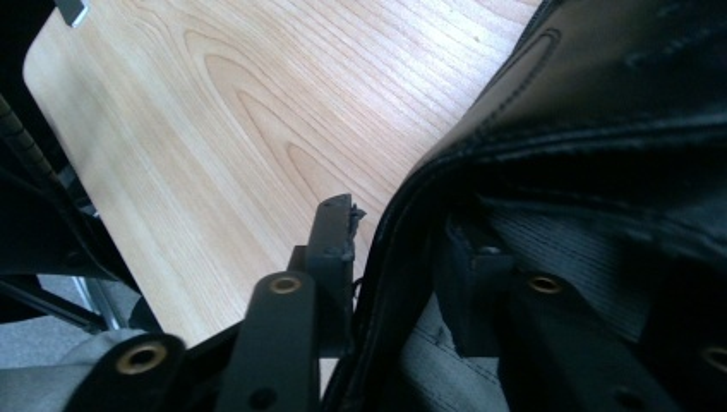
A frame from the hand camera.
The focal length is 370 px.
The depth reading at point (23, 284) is 1073 millimetres.
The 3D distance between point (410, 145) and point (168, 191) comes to 150 millimetres.
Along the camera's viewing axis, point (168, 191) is 223 millimetres out.
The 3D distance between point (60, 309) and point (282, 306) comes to 1428 millimetres.
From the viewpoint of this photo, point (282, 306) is 66 millimetres away.
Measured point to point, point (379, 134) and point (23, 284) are 1362 millimetres apart.
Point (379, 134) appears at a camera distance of 175 millimetres.
